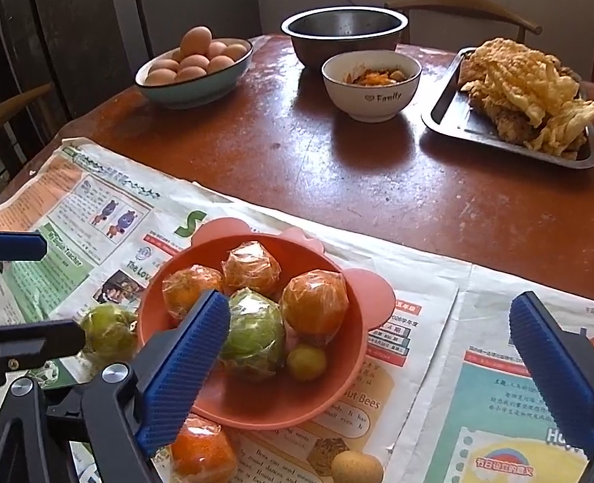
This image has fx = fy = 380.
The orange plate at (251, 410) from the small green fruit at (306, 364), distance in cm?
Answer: 4.6
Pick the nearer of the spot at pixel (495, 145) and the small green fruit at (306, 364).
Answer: small green fruit at (306, 364)
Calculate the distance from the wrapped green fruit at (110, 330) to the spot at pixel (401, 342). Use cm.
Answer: 19.3
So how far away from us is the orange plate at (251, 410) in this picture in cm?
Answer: 21.3
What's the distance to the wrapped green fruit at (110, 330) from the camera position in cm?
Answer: 22.8
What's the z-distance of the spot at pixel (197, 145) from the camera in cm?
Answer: 43.0
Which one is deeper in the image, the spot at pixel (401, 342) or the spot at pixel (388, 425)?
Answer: spot at pixel (401, 342)
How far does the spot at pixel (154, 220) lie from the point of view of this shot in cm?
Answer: 34.2
